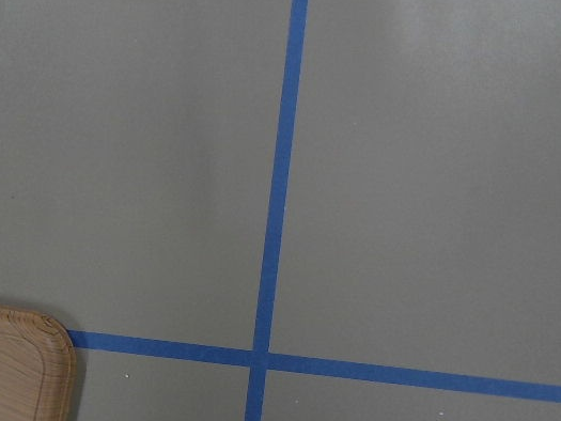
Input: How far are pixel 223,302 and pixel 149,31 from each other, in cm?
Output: 17.7
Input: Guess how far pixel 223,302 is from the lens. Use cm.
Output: 30.0
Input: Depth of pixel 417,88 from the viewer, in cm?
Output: 31.7
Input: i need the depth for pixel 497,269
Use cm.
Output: 30.8
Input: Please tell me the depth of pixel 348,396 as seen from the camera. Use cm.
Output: 29.7
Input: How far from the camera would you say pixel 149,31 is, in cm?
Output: 31.5
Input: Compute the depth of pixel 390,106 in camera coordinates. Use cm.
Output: 31.6
